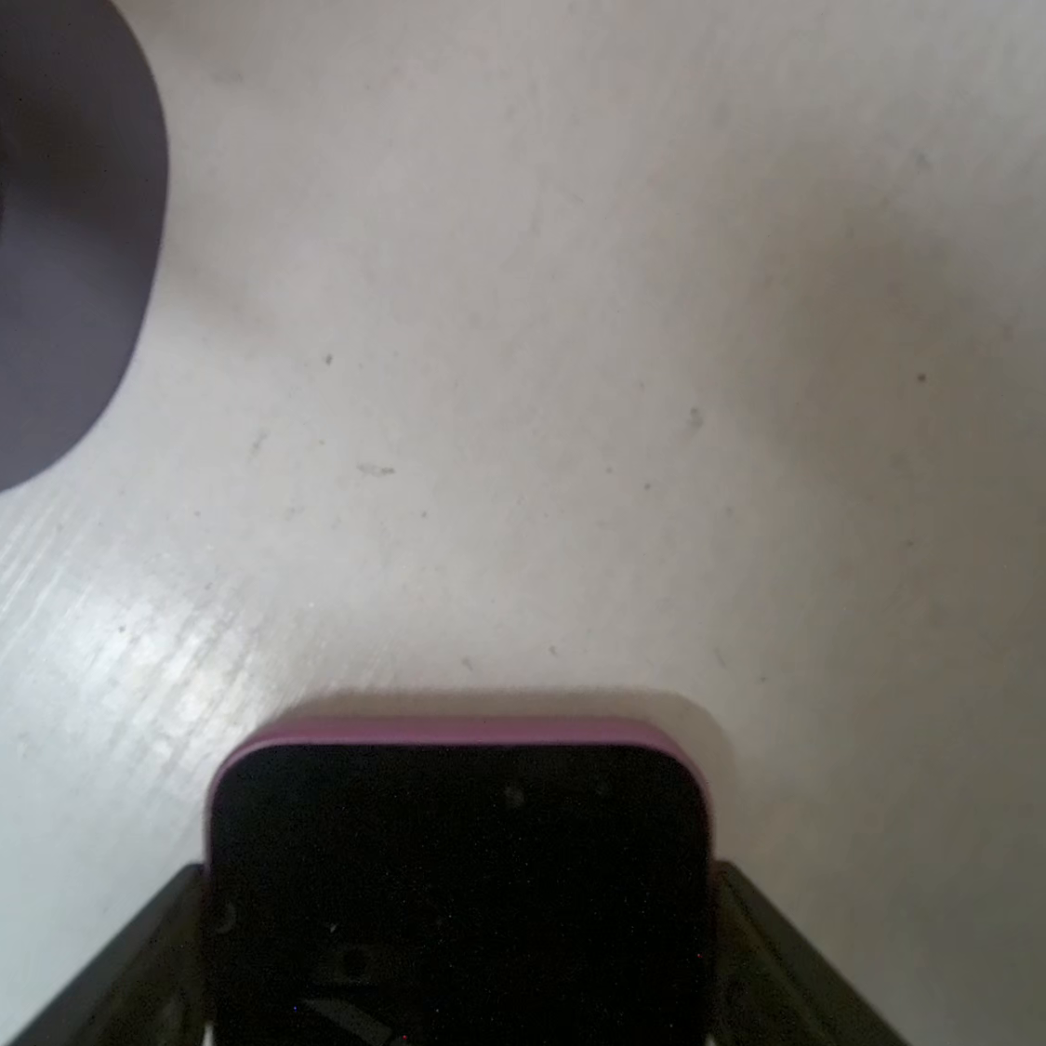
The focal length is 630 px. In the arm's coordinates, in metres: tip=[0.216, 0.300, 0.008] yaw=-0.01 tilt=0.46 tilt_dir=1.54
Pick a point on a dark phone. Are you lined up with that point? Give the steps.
Dark phone: at (455, 773)
Spot straight below the gripper: (452, 906)
Offset right in the picture ≈ 0.000 m
Offset up in the picture ≈ 0.022 m
Picture right, in the arm's axes = (cos(yaw), sin(yaw)) = (cos(-0.01), sin(-0.01)) = (1.000, -0.010)
Picture up, in the arm's axes = (-sin(yaw), cos(yaw)) = (0.010, 1.000)
Move = offset right × picture right + offset up × picture up = 0.000 × (1.000, -0.010) + 0.022 × (0.010, 1.000) = (0.000, 0.022) m
Target = tip + move = (0.216, 0.300) + (0.000, 0.022) = (0.216, 0.322) m
Distance to move = √(0.000² + 0.022²) = 0.022 m
Lined up (within 0.02 m)? 0.022 ≥ 0.02, so no
